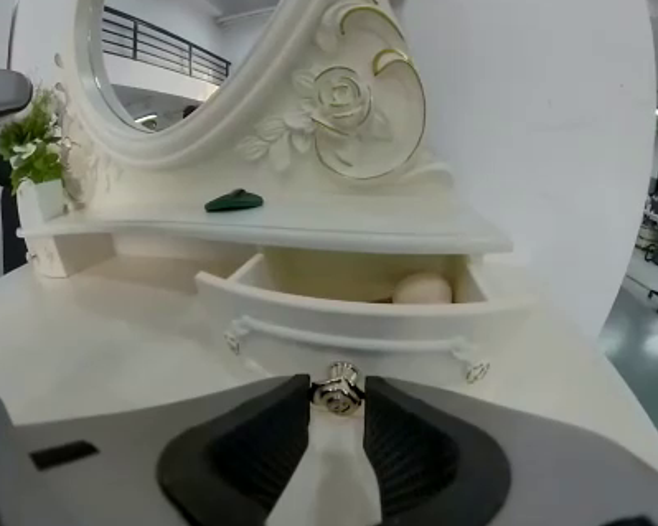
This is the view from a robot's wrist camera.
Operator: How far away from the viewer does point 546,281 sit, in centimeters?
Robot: 25.9
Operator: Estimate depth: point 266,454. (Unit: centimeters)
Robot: 7.5
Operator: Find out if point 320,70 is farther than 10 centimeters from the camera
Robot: Yes.
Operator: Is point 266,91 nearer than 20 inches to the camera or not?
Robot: Yes.
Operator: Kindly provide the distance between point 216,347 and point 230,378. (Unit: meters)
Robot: 0.038
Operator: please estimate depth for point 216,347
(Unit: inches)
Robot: 7.6
